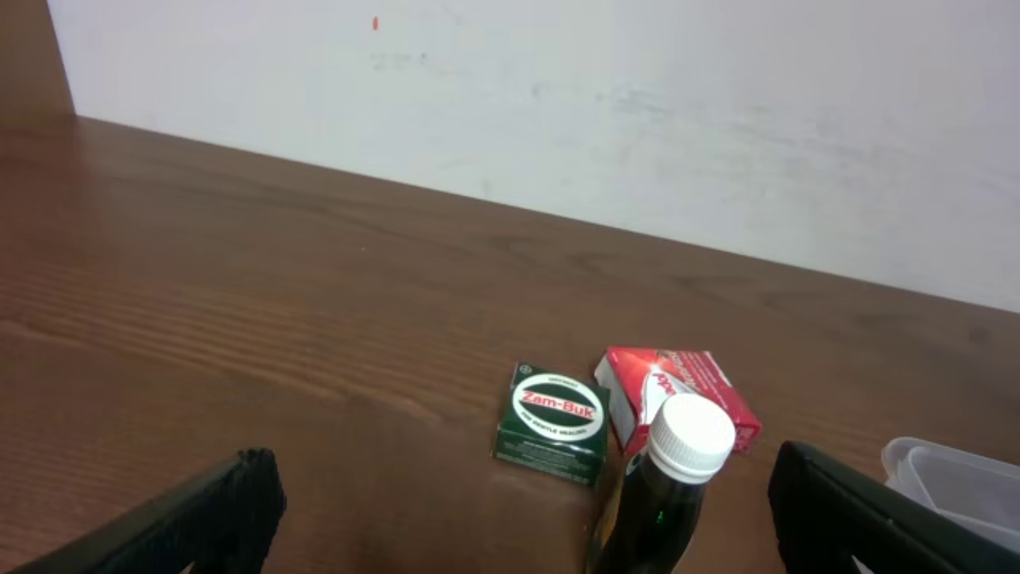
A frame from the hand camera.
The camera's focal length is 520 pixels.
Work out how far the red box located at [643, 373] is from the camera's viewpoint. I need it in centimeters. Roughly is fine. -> 34 centimeters
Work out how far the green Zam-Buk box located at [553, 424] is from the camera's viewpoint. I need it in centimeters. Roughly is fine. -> 30 centimeters
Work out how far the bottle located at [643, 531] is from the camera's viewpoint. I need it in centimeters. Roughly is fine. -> 21 centimeters
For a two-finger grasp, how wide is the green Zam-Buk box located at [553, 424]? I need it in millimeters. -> 59 millimeters
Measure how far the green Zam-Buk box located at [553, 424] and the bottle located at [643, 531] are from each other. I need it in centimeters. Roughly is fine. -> 10 centimeters
